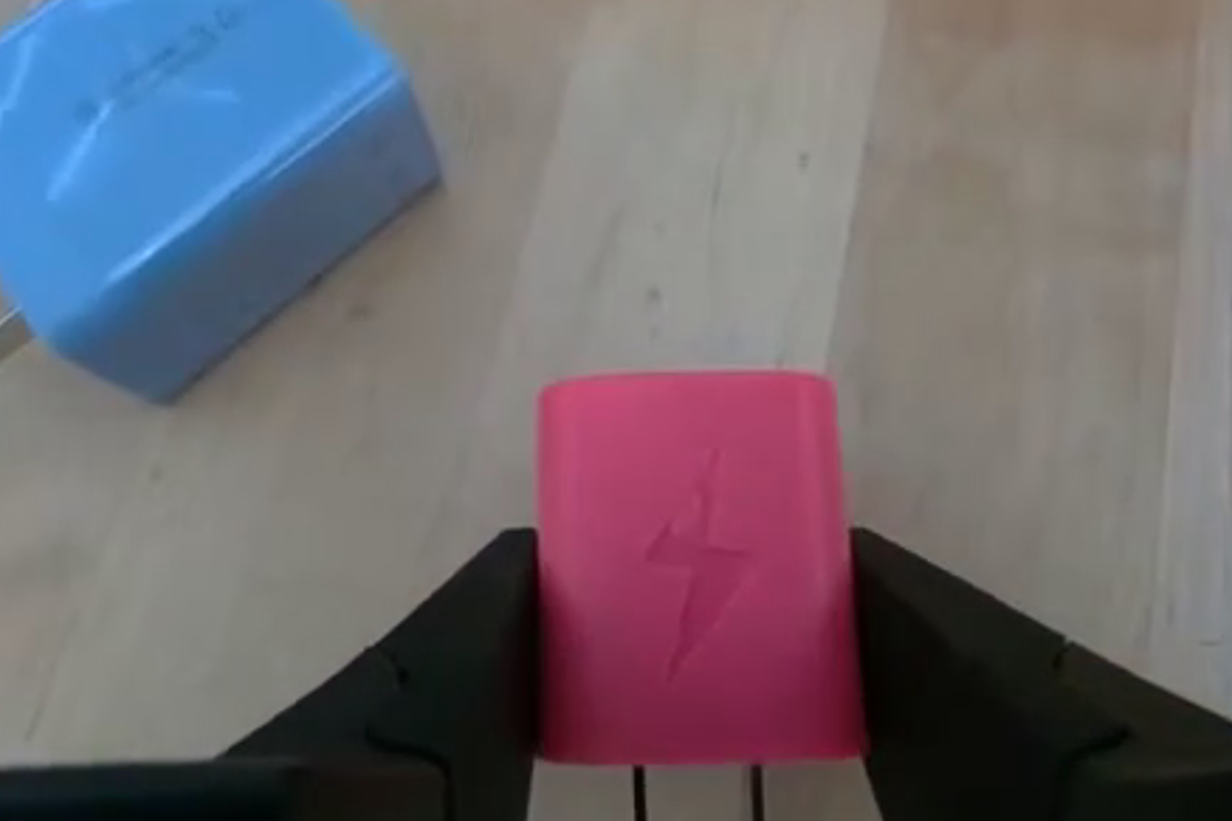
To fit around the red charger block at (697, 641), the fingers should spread 3 cm.
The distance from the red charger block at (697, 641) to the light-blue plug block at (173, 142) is 9 cm.
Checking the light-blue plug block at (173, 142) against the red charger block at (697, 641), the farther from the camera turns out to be the light-blue plug block.
